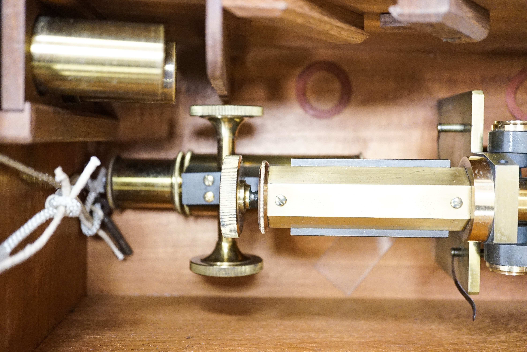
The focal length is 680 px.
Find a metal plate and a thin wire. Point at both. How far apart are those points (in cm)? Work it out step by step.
Metal plate: pixel (373, 163), depth ≈ 30.8 cm
Thin wire: pixel (463, 290), depth ≈ 33.2 cm
Difference in the image plane ≈ 7.7 cm
Depth difference = 33.2 - 30.8 = 2.4 cm
Distance = √(difference in the image plane² + depth difference²) = √(7.7² + 2.4²) = 8.1 cm
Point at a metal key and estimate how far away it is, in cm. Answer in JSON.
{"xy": [113, 227], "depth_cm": 36.0}
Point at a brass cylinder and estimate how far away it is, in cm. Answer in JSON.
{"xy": [167, 179], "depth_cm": 34.4}
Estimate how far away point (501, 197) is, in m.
0.290
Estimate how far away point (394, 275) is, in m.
0.370
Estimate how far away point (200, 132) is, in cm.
36.8
